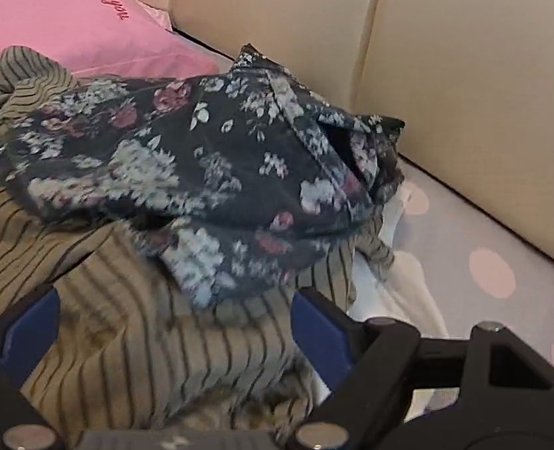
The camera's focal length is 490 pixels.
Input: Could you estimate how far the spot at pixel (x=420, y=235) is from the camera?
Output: about 55 centimetres
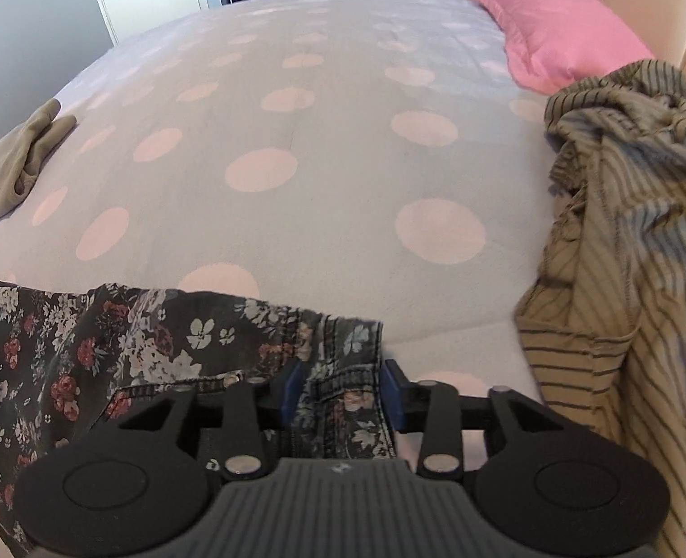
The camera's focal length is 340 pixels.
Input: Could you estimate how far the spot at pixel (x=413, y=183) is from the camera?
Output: about 28 centimetres
